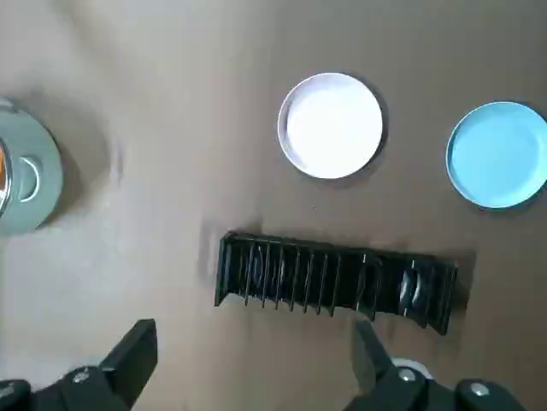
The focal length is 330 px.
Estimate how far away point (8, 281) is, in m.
0.669
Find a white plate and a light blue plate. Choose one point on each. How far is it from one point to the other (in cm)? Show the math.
White plate: at (329, 120), depth ≈ 60.3 cm
Light blue plate: at (497, 150), depth ≈ 59.5 cm
Offset across the image ≈ 30.8 cm
Depth offset = 60.3 - 59.5 = 0.8 cm
Total distance = sqrt(offset across the image^2 + depth offset^2) = sqrt(30.8^2 + 0.8^2) = 30.8 cm
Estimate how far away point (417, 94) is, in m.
0.593
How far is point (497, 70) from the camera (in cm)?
58.2
